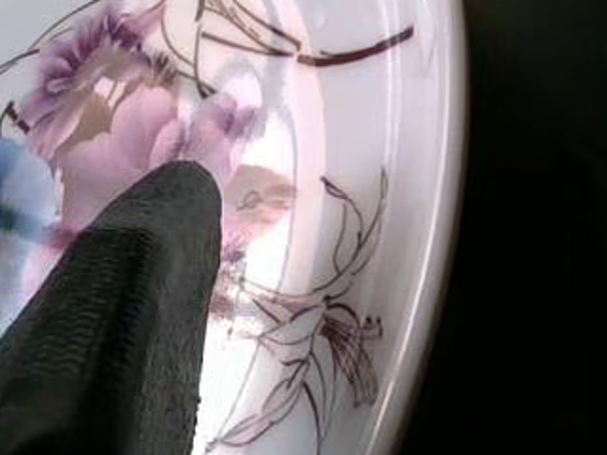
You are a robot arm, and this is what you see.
### how far away is the spot at (232,156) from the camera in this shot
A: 0.188m B: 0.126m C: 0.279m D: 0.416m
B

### What depth does the camera see the spot at (91,230) at?
A: 0.084m B: 0.166m
A

### What depth would a depth sensor at the camera report for the spot at (372,91)?
A: 0.109m B: 0.060m
A

### The spot at (219,249) or the spot at (54,163): which one is farther away from the camera?
A: the spot at (219,249) B: the spot at (54,163)
B

### depth from camera for the spot at (69,35)
A: 0.656m B: 0.316m C: 0.153m D: 0.074m
C

### Could you estimate how far the spot at (133,309) is from the camera?
A: 0.200m B: 0.119m C: 0.042m D: 0.071m
D

### In the actual world, the spot at (54,163) is how far from the spot at (91,230)?
A: 0.095m B: 0.067m C: 0.135m
B

